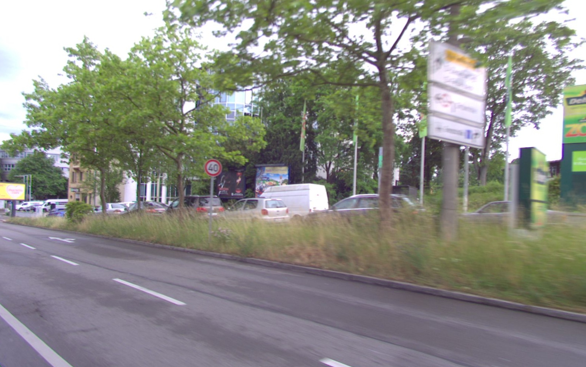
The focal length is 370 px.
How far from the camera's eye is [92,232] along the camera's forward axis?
70.6 ft

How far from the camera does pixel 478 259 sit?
21.8ft

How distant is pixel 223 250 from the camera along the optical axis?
1175 cm

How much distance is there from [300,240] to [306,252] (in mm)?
759

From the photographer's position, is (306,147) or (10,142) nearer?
(10,142)

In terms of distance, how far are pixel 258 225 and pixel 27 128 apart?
1477 cm

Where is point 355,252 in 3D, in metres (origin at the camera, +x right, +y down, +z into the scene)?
(1.46, 1.57, 8.54)

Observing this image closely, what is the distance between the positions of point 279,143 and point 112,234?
1386cm

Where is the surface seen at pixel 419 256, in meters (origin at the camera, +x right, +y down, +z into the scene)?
(2.45, 1.36, 7.06)

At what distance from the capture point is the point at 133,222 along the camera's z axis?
17.4 metres

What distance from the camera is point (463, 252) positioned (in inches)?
279

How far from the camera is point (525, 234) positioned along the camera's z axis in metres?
7.47

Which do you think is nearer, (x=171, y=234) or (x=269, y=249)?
(x=269, y=249)

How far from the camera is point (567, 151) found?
18.8m

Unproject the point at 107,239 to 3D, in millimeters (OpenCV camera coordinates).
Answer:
(-9484, 2763, 18910)

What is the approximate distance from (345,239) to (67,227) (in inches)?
964

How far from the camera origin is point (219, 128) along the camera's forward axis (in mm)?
17396

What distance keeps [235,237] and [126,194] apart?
44700 millimetres

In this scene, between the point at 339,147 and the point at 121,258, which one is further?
the point at 339,147

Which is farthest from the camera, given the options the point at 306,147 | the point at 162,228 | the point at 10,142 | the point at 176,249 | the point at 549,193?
the point at 306,147

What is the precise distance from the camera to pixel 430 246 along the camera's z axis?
744 centimetres

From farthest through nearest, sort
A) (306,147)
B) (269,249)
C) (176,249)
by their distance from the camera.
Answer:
(306,147) → (176,249) → (269,249)

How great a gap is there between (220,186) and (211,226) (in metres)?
19.5
